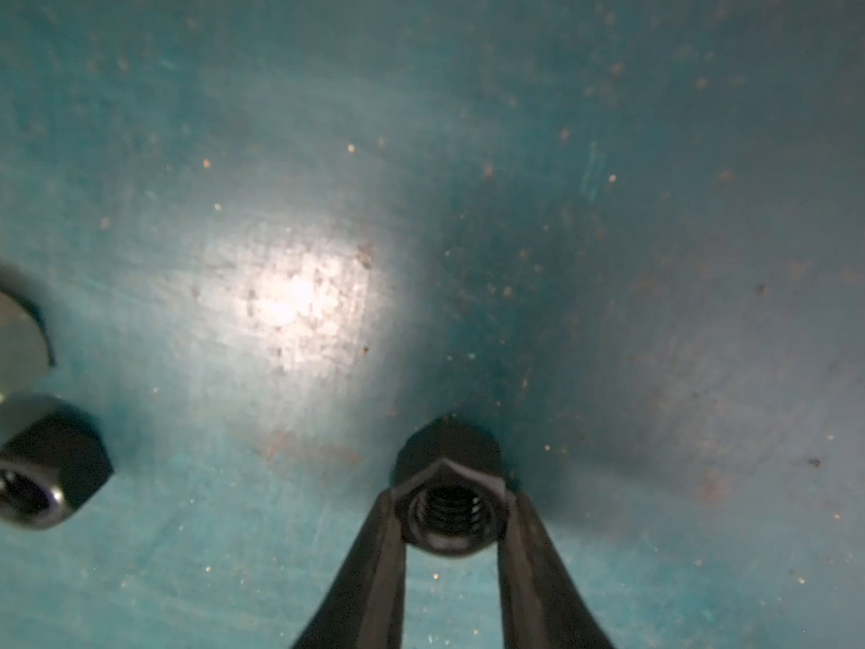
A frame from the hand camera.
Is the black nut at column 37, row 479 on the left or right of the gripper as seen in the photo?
left
